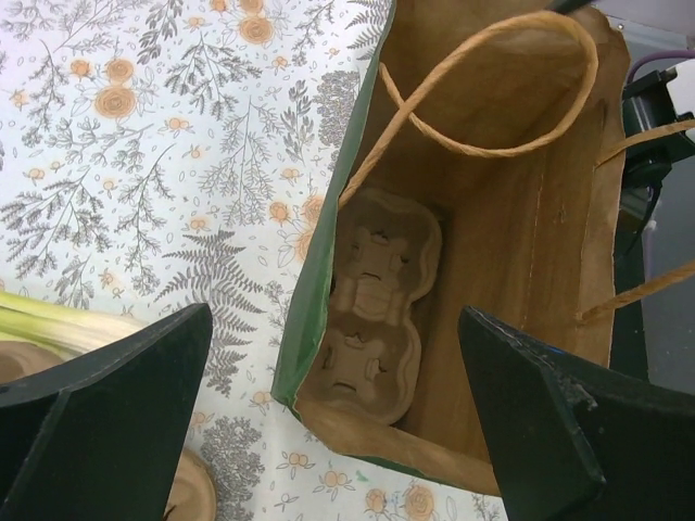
### Does pixel column 138, row 358 appear deeper in the image than pixel column 121, row 182?
no

### So how far away from us is pixel column 361, row 77 in this picture? Tell me briefly.
50.2 cm or so.

### How far is pixel column 548, row 384 from me, looking through this camera? Tell me briefly.
Roughly 8.7 cm.

### I want to know how far pixel column 294, row 238 is from the camera. Tell me briefly.
43.2 cm.

